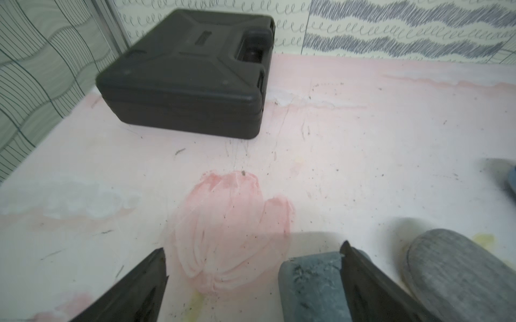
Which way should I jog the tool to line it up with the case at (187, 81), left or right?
Going by the photo, left.
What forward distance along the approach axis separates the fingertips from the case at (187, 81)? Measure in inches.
Roughly 5.9in ahead of the tips.
